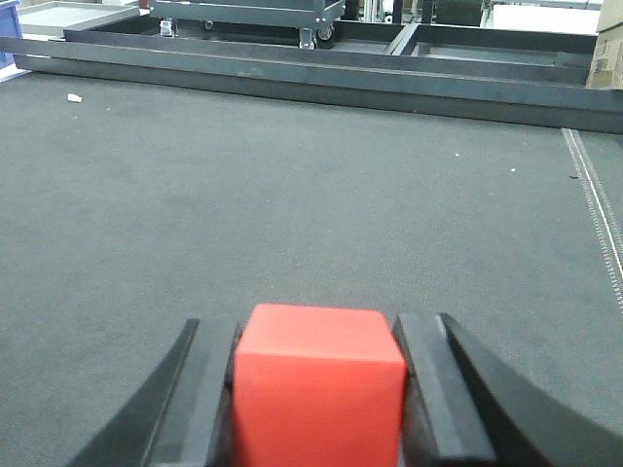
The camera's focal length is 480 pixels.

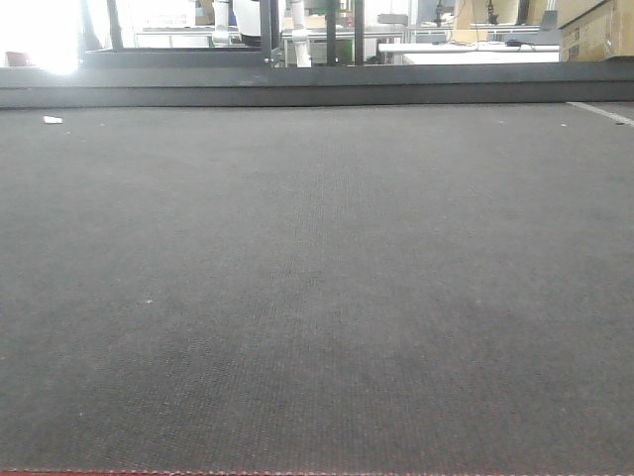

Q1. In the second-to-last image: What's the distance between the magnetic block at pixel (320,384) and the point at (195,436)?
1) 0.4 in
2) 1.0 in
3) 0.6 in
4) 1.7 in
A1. 2)

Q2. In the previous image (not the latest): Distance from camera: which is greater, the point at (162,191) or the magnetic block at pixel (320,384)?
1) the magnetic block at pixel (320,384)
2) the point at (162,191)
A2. 2)

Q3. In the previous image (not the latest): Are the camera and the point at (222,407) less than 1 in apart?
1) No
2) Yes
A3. 1)

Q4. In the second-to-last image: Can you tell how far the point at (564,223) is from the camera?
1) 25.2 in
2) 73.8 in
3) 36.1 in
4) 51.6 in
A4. 1)

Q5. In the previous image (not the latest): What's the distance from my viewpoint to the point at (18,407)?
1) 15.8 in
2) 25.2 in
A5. 1)

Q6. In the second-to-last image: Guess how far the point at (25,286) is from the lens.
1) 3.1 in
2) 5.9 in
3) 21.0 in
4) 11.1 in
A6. 3)

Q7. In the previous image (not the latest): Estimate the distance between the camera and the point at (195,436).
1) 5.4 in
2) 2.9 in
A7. 2)

